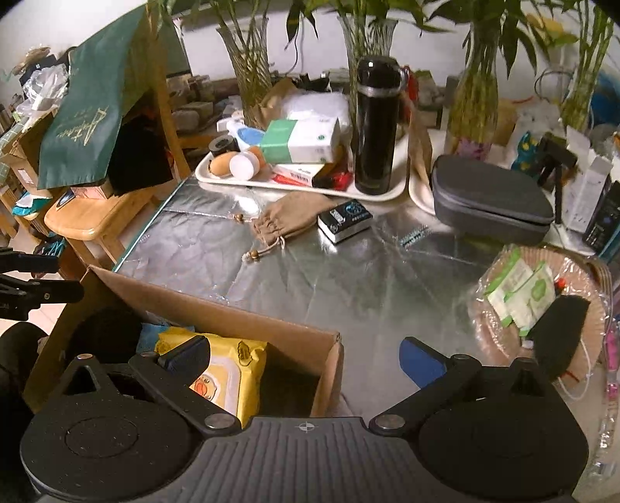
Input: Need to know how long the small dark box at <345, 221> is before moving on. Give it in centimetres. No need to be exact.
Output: 8 cm
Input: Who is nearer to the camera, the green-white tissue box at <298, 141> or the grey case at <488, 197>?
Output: the grey case
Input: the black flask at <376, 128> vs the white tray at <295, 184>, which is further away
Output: the white tray
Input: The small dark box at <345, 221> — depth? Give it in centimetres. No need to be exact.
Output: 43 cm
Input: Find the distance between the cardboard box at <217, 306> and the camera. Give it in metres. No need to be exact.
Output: 0.20 m
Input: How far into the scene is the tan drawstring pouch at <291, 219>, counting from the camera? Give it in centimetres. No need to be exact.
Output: 46 cm
